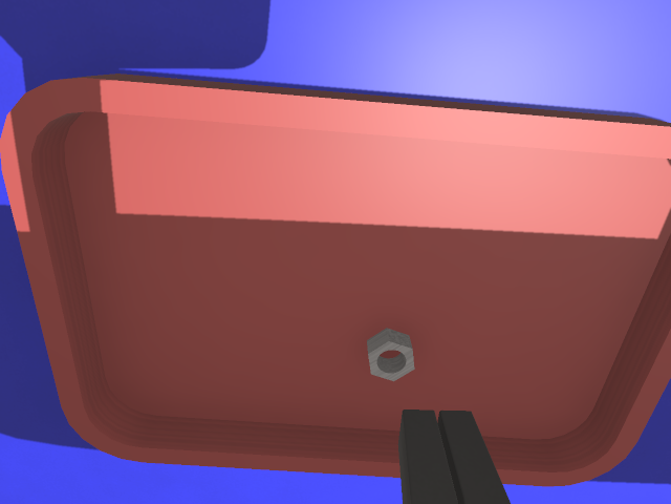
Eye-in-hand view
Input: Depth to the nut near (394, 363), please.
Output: I'd estimate 13.1cm.
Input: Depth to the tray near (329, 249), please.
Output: I'd estimate 11.8cm.
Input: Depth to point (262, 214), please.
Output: I'd estimate 11.4cm.
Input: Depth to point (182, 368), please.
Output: I'd estimate 13.6cm.
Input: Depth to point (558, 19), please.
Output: I'd estimate 9.7cm.
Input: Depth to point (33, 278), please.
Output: I'd estimate 10.8cm.
